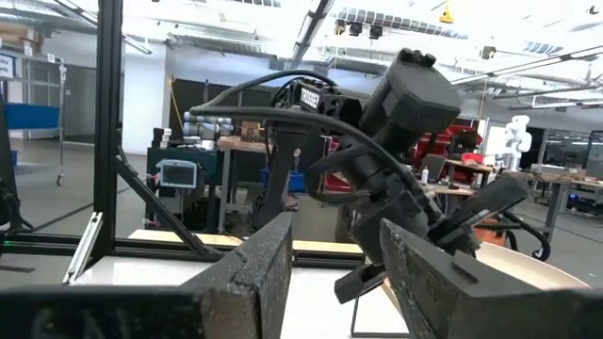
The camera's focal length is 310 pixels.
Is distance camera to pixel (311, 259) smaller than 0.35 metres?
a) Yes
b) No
b
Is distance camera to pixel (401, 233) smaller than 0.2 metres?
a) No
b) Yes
b
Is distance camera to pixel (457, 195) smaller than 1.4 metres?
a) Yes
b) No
b
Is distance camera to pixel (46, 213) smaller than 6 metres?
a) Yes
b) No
a
